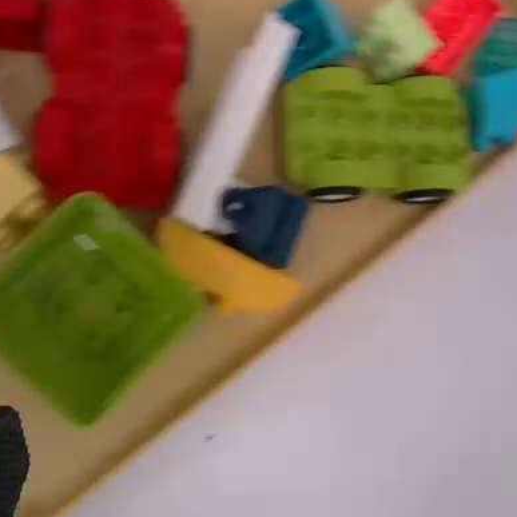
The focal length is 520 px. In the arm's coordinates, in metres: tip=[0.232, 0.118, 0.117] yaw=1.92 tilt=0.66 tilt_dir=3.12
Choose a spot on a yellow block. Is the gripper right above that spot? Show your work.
Yellow block: pixel (243, 285)
Where the gripper would land: (188, 368)
Error right in the image ≈ 0.017 m
Error up in the image ≈ 0.036 m
Image right, in the arm's axes = (cos(yaw), sin(yaw)) = (cos(1.92), sin(1.92)) = (-0.342, 0.940)
Image up, in the arm's axes = (-sin(yaw), cos(yaw)) = (-0.940, -0.342)
Move = error right × image right + error up × image up = 0.017 × (-0.342, 0.940) + 0.036 × (-0.940, -0.342) = (-0.040, 0.004) m
Goal = tip + move = (0.232, 0.118) + (-0.040, 0.004) = (0.192, 0.122) m
Distance to move = √((-0.040)² + 0.004²) = 0.040 m
Lined up (within 0.02 m)? 0.040 ≥ 0.02, so no
